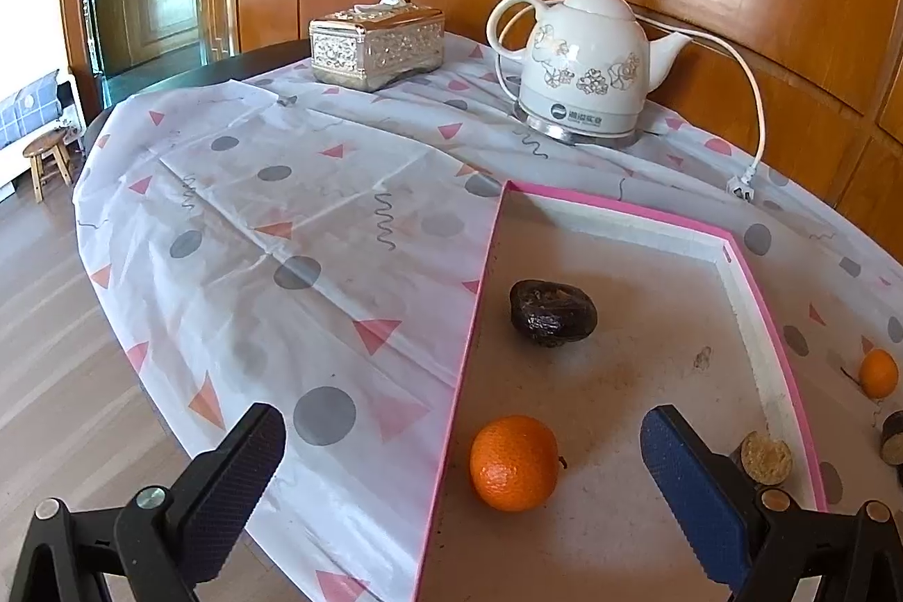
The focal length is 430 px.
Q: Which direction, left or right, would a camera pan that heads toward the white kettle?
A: right
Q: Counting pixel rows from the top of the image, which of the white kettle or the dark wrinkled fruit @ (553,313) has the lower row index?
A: the white kettle
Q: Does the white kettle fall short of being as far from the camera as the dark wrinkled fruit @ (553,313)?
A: no
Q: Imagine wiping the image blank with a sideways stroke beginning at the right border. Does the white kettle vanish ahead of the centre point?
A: yes
